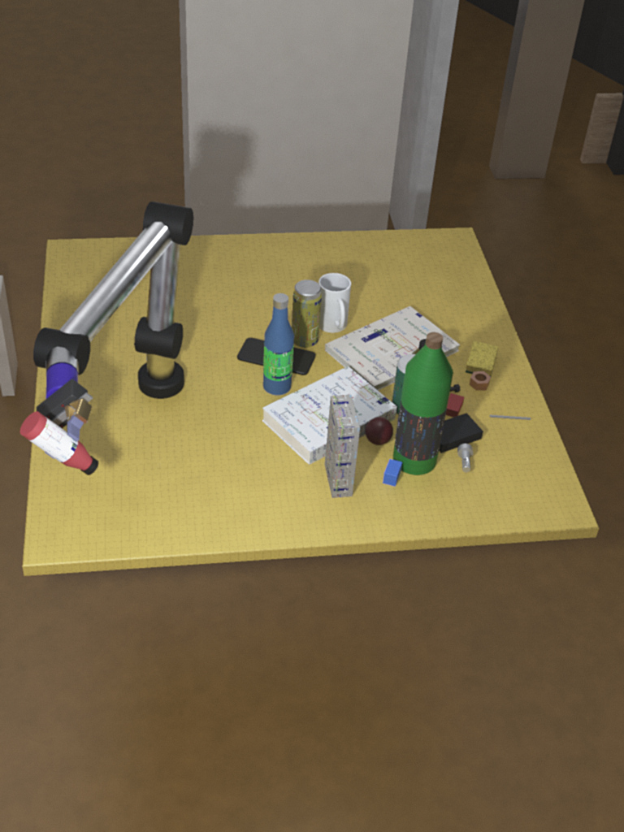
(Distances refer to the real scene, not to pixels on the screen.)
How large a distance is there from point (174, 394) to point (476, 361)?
2.145ft

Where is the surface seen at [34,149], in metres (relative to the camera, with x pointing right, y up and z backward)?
(-1.165, 1.121, -4.635)

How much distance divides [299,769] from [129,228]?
7.703ft

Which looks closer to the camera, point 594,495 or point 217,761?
point 217,761

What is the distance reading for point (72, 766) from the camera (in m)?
2.592

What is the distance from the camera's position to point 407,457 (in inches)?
84.03

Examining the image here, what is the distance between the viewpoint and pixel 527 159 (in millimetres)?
4606

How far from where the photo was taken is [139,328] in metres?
2.197

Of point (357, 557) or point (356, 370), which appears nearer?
point (356, 370)

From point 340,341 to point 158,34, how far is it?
3638 millimetres

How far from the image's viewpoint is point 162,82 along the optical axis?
513.5 cm

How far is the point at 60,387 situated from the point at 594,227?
3069 millimetres

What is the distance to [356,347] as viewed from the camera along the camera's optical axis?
241.1cm

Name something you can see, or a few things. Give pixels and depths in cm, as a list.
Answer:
- box (459, 432): 222.1 cm
- jar (306, 313): 235.6 cm

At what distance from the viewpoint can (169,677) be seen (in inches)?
109.63

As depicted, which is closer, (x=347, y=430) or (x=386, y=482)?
(x=347, y=430)

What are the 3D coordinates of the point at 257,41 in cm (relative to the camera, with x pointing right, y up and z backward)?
(-15.4, 105.4, -310.3)

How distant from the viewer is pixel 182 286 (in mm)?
2569
